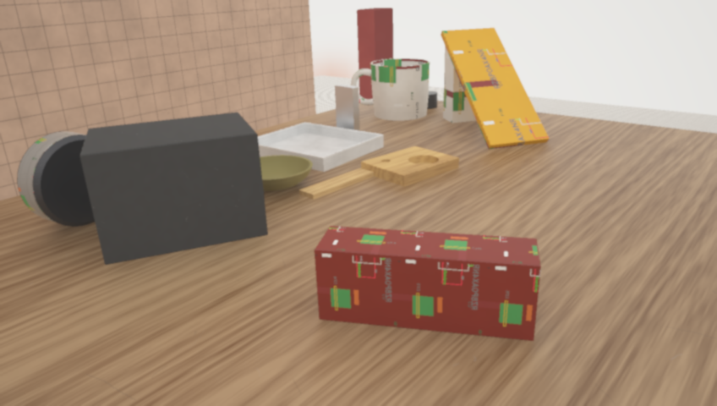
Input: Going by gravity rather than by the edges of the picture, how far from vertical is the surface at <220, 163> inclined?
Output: Approx. 0°.
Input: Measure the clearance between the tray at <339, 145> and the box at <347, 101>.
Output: Approx. 0.9 centimetres.
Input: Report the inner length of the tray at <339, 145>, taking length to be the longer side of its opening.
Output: Approx. 13.5 centimetres.
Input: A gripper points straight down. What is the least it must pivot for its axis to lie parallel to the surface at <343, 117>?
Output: Approx. 0°.
